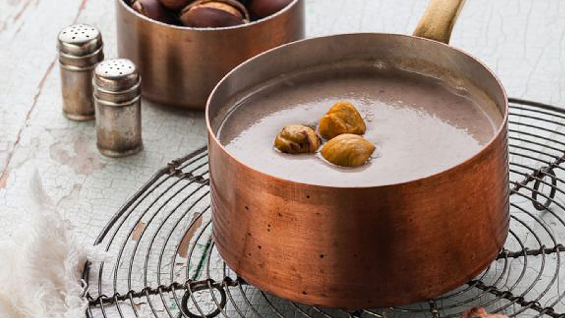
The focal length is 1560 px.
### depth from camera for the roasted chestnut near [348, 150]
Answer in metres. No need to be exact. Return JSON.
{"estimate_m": 0.82}

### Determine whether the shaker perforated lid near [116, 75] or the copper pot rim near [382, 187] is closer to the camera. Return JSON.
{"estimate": "copper pot rim"}

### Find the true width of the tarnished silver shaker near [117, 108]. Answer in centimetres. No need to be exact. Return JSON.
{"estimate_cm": 3}

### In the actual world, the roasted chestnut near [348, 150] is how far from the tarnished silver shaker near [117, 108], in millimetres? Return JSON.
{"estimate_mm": 249}

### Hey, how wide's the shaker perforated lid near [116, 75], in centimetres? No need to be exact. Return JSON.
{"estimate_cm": 3}

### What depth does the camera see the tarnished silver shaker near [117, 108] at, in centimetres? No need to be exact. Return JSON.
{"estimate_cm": 102}

